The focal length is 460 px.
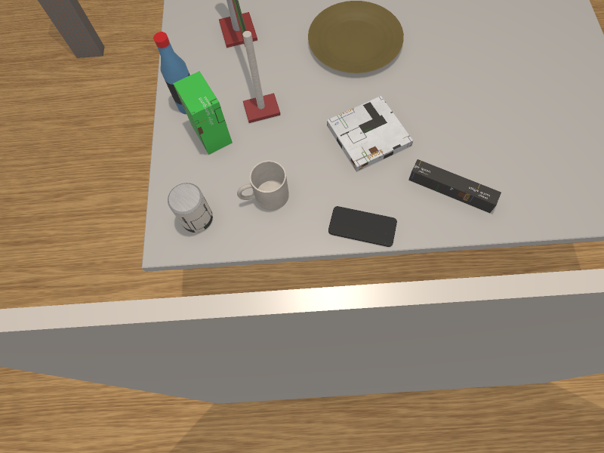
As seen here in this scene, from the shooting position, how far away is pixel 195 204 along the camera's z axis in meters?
0.963

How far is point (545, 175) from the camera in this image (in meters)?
1.077

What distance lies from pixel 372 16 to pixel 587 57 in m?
0.575

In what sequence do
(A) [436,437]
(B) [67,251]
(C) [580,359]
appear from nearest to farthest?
1. (C) [580,359]
2. (A) [436,437]
3. (B) [67,251]

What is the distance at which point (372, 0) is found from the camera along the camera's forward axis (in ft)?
4.324

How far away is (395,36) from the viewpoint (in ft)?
4.075

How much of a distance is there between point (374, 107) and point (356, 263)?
922 mm

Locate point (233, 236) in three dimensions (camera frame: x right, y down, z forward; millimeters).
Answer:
(-156, 23, 1050)

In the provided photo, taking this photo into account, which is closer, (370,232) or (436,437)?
(370,232)

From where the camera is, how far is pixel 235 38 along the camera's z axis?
1.263 metres

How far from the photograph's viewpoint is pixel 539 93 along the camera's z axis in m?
1.168

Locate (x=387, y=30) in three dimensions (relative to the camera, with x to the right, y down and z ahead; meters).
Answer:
(0.234, -0.536, 1.258)

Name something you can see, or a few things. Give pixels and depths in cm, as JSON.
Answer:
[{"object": "can", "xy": [190, 207], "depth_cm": 96.1}, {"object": "box", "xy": [369, 133], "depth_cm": 111.4}, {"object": "phone", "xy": [362, 226], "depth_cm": 103.8}]

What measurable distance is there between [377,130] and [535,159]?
1.252ft

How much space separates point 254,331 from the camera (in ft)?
1.472

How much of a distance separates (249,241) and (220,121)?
0.283m

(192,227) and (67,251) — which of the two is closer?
(192,227)

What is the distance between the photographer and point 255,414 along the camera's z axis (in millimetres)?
1730
